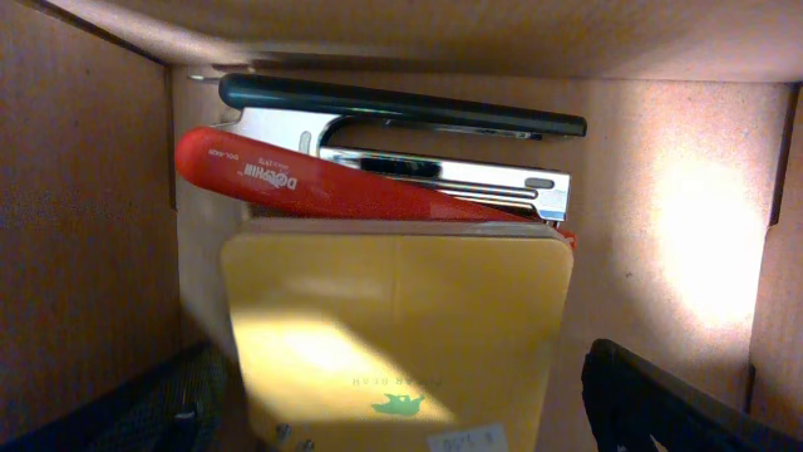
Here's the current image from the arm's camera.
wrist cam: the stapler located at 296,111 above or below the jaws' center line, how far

Up: 5.4 centimeters.

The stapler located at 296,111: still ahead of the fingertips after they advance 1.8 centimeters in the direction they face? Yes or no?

Yes.

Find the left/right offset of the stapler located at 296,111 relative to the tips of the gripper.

Left: 2.5 centimeters.

